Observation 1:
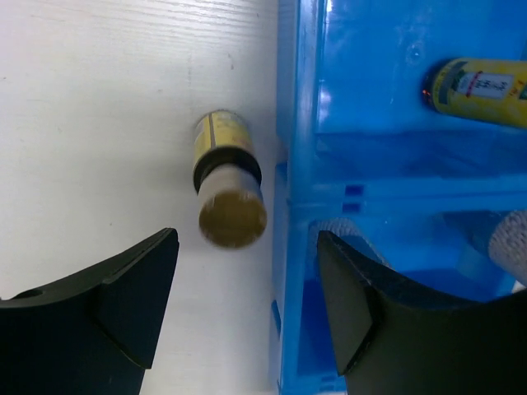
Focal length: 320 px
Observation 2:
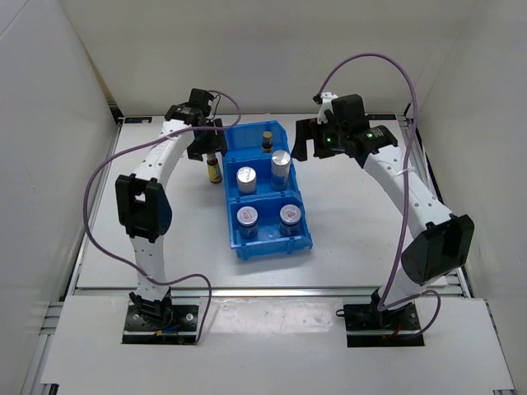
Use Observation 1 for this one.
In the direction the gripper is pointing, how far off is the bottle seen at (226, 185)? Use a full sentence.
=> In the gripper's forward direction, the gap from the tips to the bottle seen at (226, 185) measures 0.6 cm.
